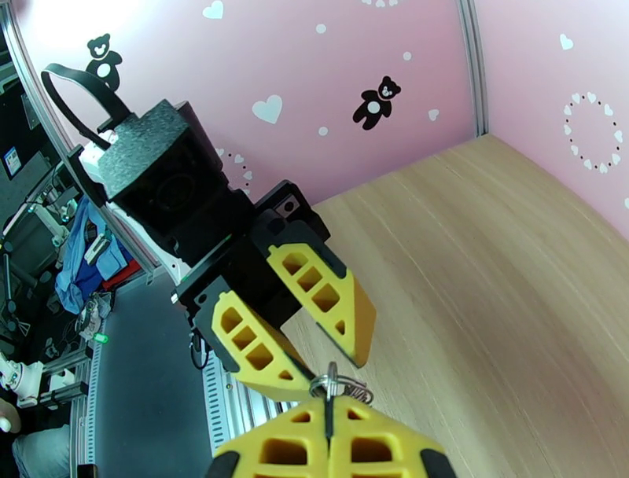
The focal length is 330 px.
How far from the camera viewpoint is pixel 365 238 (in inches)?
26.00

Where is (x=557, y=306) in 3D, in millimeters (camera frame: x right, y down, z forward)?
(372, 92, 430)

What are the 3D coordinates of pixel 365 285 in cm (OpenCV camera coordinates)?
(6.8, 6.4, 57.8)

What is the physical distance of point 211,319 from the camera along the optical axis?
152mm

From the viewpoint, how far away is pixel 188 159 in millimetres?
125

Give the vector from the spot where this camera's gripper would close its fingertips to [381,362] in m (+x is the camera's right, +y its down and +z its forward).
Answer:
(0.079, 0.119, 0.381)

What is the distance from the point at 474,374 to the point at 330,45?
689mm

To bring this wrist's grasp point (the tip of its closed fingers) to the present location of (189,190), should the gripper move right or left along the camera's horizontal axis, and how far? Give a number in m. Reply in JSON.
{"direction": "left", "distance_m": 0.064}

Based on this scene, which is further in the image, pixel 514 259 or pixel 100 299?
pixel 100 299

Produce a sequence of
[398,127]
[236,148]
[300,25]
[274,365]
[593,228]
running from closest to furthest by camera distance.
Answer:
[274,365] → [593,228] → [300,25] → [236,148] → [398,127]

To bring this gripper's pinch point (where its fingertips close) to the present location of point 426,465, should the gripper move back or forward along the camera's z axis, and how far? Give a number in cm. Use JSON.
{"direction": "back", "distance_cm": 3.3}

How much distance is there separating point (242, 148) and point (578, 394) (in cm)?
80.2

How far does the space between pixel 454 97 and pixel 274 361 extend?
87.3cm

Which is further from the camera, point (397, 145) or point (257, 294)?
point (397, 145)

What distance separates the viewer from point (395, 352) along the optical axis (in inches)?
18.73

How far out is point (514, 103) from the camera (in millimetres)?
676

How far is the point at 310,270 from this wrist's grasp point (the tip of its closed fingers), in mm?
75

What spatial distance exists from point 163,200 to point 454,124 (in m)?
0.884

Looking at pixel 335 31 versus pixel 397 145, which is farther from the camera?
pixel 397 145

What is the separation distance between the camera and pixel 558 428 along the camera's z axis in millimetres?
303

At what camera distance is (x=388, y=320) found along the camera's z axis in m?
0.519

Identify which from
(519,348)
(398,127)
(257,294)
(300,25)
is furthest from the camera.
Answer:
(398,127)

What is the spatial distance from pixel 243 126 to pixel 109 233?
51.1 centimetres

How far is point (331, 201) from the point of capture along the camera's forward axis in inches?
30.60

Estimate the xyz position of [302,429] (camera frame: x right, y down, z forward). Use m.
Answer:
(-0.006, 0.044, 0.072)

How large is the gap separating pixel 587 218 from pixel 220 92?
32.37 inches

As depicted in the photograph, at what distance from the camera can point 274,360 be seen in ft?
0.440
